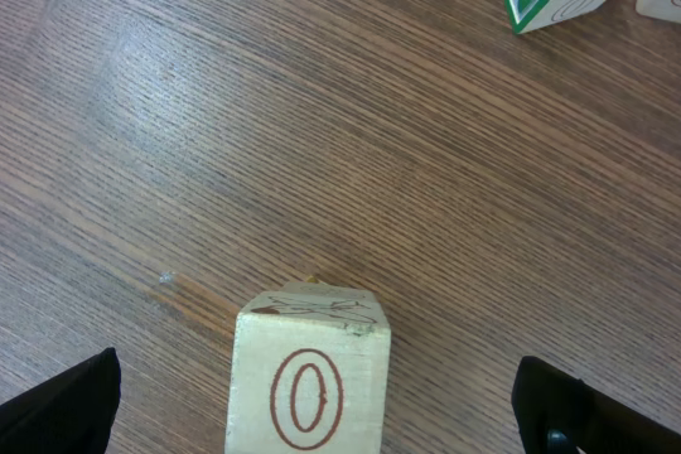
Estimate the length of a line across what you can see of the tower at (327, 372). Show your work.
Real size ≈ 3.0 cm
Endpoints: (232, 364), (387, 378)
Apparent size = √((387 − 232)² + (378 − 364)²) = 156 px
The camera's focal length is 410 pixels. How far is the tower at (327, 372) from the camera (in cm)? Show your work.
Distance = focal length × real size / apparent size = 410 × 3.0 / 156 = 7.9 cm
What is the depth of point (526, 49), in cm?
16.6
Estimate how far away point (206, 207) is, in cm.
17.2
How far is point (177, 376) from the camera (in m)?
0.172
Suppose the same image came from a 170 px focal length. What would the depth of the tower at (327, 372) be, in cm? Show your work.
Distance = focal length × real size / apparent size = 170 × 3.0 / 156 = 3.3 cm
